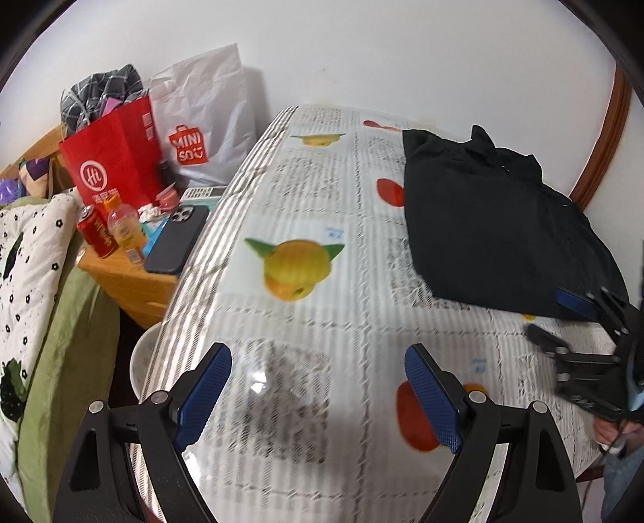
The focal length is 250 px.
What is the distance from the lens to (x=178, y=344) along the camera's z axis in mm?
149

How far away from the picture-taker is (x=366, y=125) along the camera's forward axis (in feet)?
1.304

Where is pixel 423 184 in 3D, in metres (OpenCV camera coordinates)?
(0.131, -0.118, 0.271)

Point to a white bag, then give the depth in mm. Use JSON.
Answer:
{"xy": [201, 121], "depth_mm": 374}

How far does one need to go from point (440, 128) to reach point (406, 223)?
42.0cm

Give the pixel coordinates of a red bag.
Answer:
(113, 161)

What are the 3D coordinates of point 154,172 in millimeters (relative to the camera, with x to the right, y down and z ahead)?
(-364, -236, 423)

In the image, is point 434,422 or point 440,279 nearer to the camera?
point 434,422

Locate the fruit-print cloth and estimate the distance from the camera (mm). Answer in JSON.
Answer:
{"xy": [314, 209], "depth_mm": 237}

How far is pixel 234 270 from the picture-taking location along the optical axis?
18.7 centimetres

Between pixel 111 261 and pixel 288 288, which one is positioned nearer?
pixel 288 288

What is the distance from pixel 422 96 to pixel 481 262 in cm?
44.2

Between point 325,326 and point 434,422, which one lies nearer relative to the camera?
point 434,422

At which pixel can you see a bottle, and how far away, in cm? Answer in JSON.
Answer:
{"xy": [125, 229], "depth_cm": 31.3}

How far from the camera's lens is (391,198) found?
0.262m

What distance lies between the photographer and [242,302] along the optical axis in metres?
0.172

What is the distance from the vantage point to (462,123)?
428mm

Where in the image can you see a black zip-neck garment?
(495, 225)

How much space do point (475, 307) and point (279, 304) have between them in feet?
0.546

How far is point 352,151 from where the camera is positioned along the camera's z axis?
32.2cm

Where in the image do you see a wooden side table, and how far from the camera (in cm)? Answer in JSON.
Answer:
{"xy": [133, 282], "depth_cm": 39.3}

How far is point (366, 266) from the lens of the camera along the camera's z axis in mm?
201

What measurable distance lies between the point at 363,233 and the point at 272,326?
12.0 cm
